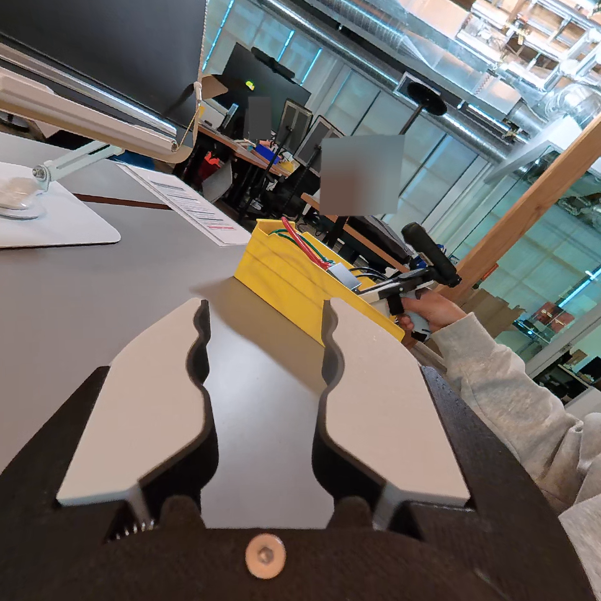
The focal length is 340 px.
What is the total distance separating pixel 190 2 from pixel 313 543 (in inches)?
19.55

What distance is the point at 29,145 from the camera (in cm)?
50.3

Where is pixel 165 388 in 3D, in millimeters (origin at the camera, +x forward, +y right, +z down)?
(80, -34, 22)

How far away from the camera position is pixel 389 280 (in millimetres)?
617

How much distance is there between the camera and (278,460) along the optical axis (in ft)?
0.927

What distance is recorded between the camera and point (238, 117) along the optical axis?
428.9 cm

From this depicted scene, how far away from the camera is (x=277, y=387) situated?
1.226 ft

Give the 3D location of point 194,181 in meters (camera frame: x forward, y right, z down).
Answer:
(3.694, -1.187, -1.272)

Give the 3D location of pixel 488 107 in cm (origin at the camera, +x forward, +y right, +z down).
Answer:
(491.5, 242.0, -249.2)

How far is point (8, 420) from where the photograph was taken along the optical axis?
17.7 cm

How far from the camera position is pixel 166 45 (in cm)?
35.4

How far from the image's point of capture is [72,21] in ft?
0.839

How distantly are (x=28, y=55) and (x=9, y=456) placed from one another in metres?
0.261

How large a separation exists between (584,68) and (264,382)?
4300 mm

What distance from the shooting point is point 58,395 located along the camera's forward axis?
20.7cm

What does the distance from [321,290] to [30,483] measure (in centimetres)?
47.2

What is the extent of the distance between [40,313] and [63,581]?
0.279 m
